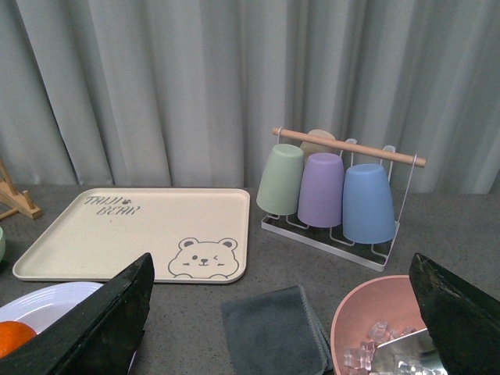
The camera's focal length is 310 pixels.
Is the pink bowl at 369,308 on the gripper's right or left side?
right

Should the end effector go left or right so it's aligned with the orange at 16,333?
left

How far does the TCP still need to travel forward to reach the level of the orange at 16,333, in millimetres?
139

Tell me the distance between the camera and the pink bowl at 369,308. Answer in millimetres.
355

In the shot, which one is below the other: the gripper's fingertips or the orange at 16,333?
the orange at 16,333

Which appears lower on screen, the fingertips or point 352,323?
point 352,323

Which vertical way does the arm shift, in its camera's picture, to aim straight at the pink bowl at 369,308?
down

